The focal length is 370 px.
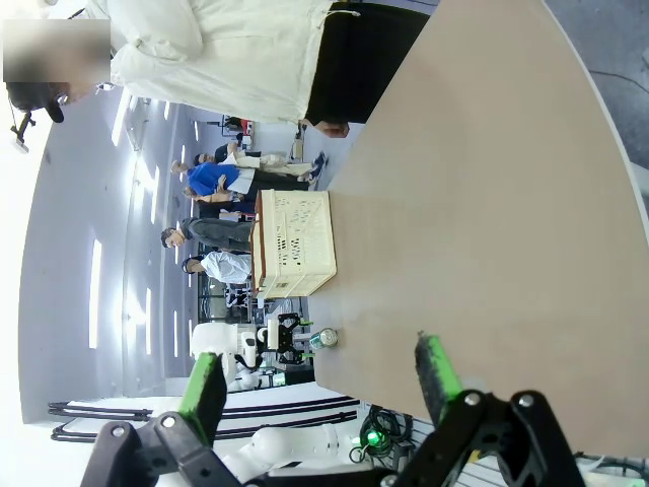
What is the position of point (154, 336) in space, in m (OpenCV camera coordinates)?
(-2.469, 1.252, 4.838)

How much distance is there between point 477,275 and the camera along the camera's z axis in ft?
1.44

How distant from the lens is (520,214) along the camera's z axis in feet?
1.19

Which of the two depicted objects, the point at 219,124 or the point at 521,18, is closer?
the point at 521,18

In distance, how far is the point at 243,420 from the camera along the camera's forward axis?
1651 millimetres

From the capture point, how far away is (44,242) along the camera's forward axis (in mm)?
2072

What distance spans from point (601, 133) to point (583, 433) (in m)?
0.28

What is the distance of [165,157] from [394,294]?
536.7 centimetres

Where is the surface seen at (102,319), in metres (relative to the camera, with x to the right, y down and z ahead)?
(-2.214, 0.688, 3.154)

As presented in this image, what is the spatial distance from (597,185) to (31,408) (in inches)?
109.11

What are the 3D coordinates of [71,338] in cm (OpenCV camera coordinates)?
(-205.6, 71.6, 241.8)

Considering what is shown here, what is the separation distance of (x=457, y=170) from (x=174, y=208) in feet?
18.96

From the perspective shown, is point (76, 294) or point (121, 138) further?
point (121, 138)

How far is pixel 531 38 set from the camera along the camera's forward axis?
0.31 metres

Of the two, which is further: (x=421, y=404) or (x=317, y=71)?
(x=317, y=71)

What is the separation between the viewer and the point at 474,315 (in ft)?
1.45

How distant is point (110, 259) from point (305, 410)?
9.516ft

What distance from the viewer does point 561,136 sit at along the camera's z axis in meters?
0.29

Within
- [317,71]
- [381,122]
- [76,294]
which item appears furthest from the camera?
[76,294]

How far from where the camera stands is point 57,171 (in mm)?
2226

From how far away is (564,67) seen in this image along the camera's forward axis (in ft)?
0.91

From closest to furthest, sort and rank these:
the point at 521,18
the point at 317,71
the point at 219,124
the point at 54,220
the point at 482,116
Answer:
the point at 521,18 < the point at 482,116 < the point at 317,71 < the point at 54,220 < the point at 219,124

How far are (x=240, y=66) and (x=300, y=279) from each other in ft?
1.94
